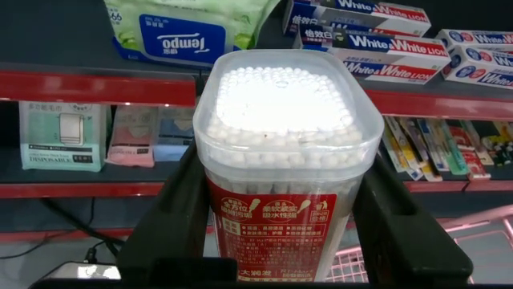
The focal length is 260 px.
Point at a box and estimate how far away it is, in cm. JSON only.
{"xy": [396, 59], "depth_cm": 37.0}
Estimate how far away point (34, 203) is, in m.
1.036
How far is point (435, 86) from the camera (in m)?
0.429
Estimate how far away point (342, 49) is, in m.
0.346
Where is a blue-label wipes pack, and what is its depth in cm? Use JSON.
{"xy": [180, 32], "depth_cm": 30.5}
